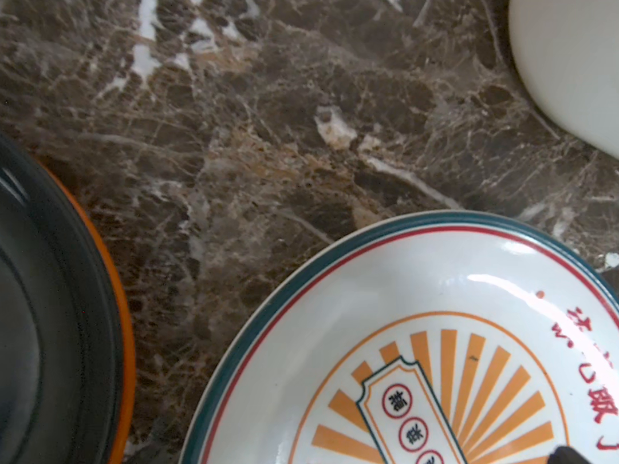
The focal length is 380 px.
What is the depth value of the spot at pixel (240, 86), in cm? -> It's 14.5 centimetres away.
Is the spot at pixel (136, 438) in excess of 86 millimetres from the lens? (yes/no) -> Yes.
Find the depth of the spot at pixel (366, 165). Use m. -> Somewhere near 0.150 metres.
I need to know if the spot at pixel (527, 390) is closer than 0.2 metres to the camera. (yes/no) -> Yes.
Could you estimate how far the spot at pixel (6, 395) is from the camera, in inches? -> It's 4.6 inches away.
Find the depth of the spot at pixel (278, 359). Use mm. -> It's 122 millimetres away.
